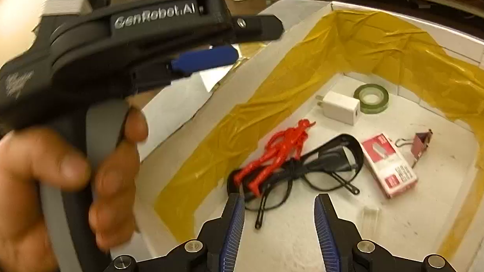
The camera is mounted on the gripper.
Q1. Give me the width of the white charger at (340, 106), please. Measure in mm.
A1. It's about 33 mm across.

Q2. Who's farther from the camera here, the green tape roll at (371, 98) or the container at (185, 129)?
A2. the green tape roll

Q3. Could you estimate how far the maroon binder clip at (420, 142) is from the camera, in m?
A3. That's 0.218 m.

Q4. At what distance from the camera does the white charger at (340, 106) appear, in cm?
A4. Close to 27.2 cm.

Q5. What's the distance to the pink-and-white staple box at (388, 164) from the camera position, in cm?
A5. Depth: 22.1 cm.

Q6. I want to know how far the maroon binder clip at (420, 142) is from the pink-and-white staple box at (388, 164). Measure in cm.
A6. Best guess: 4.3 cm.

